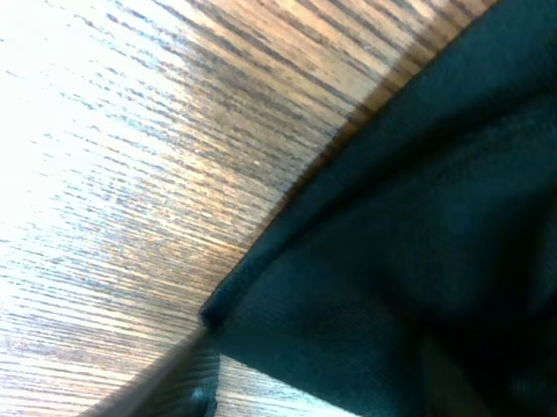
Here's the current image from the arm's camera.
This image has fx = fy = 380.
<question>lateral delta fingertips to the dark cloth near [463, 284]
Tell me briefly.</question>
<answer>34 mm to the right or so.</answer>
